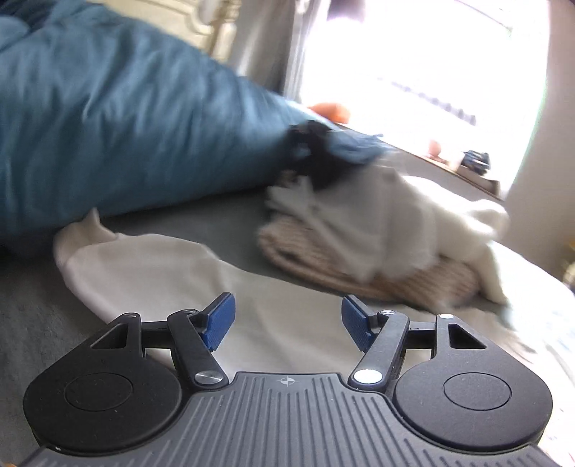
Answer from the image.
- Compute the depth of the point at (308, 140) in camera coordinates.
- 449 mm.
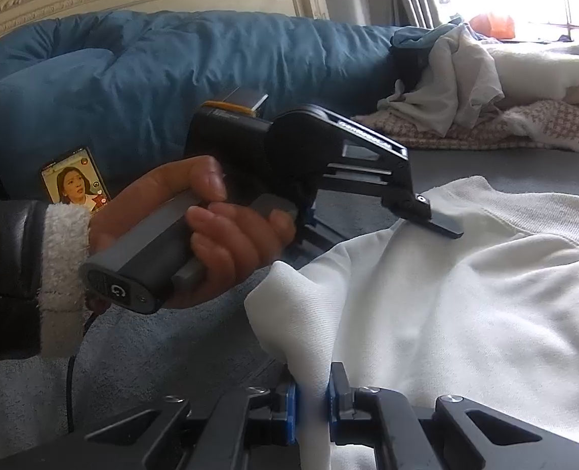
- Compute the depth of the point at (221, 231) in camera coordinates.
- 187 mm.
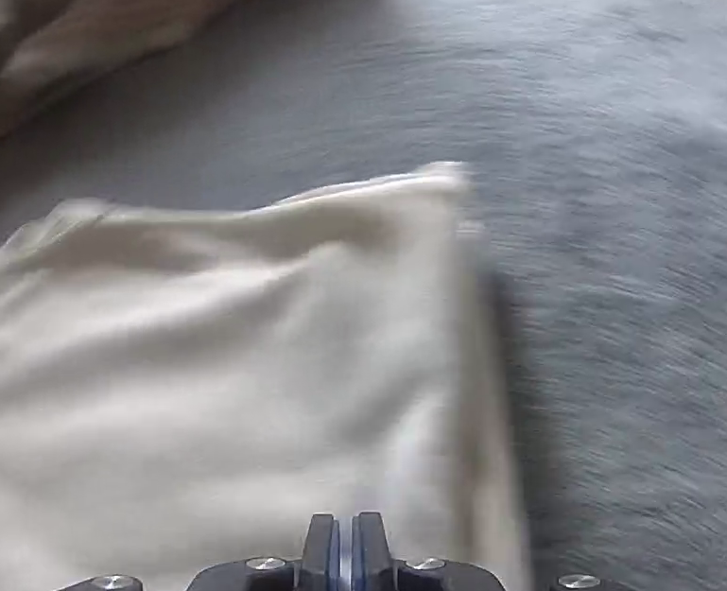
- Compute the depth of the point at (362, 25) in camera coordinates.
- 405 mm.
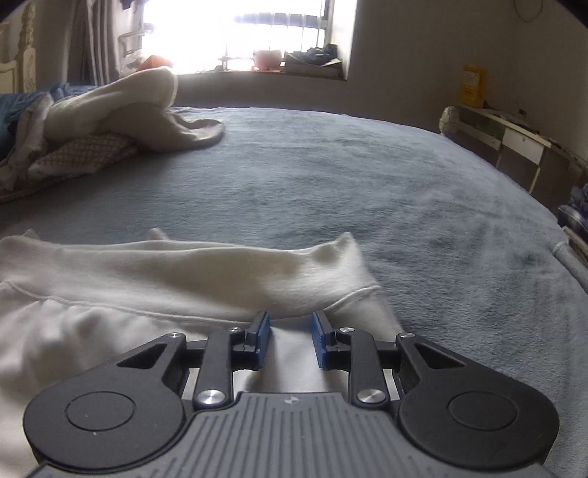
- Compute the depth of the point at (430, 149) in camera coordinates.
- 579 mm.
